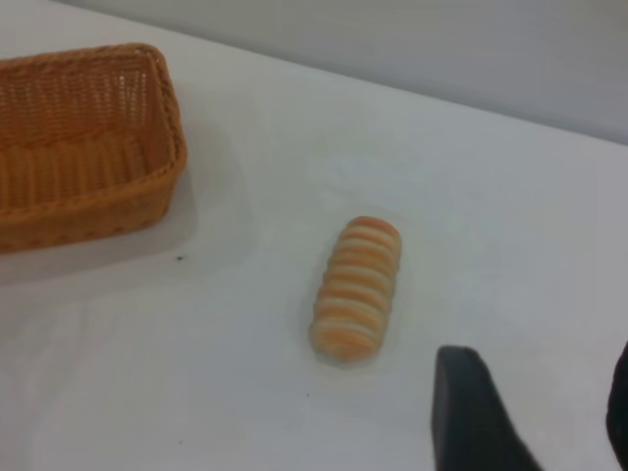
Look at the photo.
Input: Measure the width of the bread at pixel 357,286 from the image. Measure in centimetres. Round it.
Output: 6
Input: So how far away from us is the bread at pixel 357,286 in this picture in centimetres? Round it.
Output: 51
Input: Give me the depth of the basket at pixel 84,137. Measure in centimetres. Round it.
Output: 63
